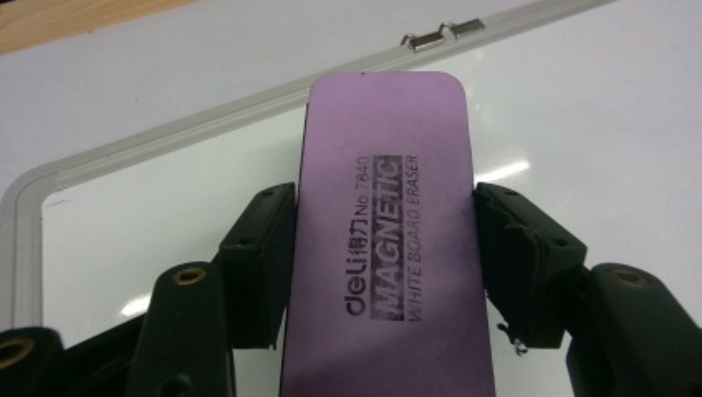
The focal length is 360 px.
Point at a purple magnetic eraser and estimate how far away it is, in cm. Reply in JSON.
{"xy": [388, 339], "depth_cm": 7.9}
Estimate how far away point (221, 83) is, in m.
0.207
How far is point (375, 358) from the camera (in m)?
0.078
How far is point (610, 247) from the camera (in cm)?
14.9
